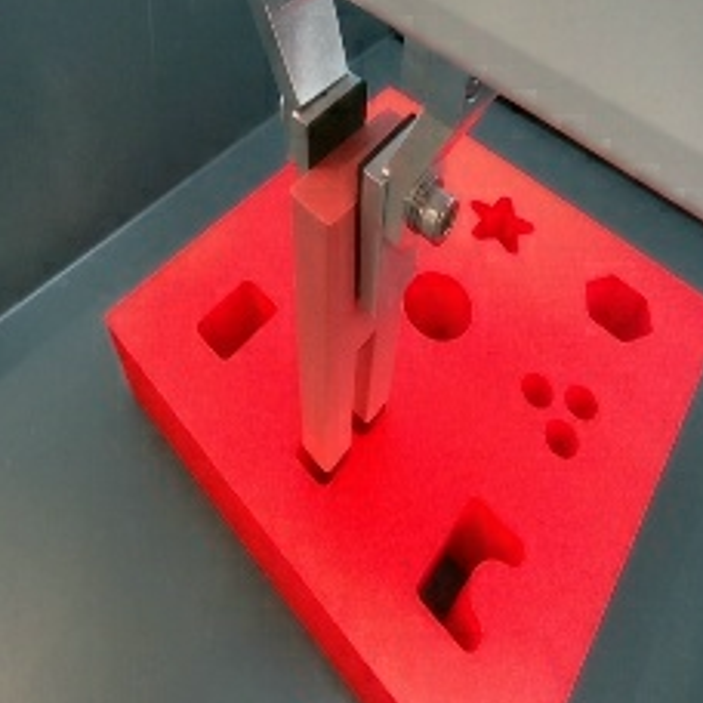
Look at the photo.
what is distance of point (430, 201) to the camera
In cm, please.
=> 11.3 cm
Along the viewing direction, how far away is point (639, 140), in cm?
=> 6.5 cm
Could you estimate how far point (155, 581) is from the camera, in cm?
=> 22.4 cm
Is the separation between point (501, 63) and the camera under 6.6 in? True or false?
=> true
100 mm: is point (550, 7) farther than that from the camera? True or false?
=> false
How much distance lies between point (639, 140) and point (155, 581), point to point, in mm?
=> 230 mm
